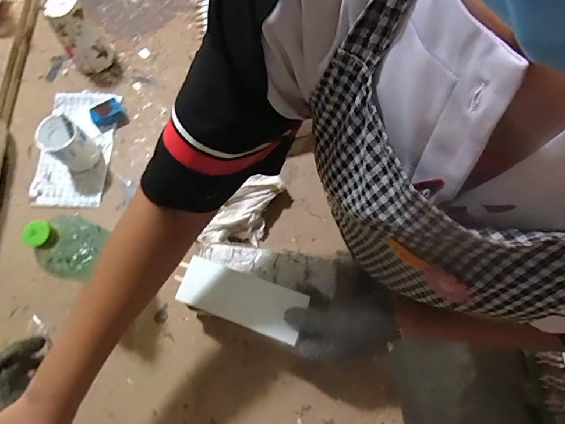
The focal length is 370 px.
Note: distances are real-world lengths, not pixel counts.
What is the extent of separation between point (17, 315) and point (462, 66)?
67.6 centimetres

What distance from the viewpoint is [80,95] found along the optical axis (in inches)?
28.19

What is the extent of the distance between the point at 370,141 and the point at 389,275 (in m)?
0.199

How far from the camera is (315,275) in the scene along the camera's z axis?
52.2 centimetres

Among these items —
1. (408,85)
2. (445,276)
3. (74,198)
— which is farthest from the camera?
(74,198)

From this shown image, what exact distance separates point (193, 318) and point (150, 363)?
0.284ft

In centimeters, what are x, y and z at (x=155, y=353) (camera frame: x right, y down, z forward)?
(-19.0, 21.2, 55.5)

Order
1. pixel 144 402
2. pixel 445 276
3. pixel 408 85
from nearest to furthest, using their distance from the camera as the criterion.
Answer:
1. pixel 408 85
2. pixel 445 276
3. pixel 144 402

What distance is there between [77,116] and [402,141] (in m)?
0.666

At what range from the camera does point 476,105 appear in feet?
0.630

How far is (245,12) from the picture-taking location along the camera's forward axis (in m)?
0.244

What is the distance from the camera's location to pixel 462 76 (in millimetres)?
194

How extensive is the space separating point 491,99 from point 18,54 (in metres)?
0.883

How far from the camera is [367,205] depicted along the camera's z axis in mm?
285

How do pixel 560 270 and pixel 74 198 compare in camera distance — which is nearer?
pixel 560 270

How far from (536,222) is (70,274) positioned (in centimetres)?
49.2

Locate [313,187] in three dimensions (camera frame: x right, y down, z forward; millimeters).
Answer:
(53, -42, 636)

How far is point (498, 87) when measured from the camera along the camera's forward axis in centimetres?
17.8

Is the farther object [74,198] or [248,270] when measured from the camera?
[74,198]

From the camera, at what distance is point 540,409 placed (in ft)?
4.311

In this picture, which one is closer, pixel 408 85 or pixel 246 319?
pixel 408 85

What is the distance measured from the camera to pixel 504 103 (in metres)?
0.179

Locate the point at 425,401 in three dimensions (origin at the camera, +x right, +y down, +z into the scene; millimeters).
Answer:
(491, 652, 1277)
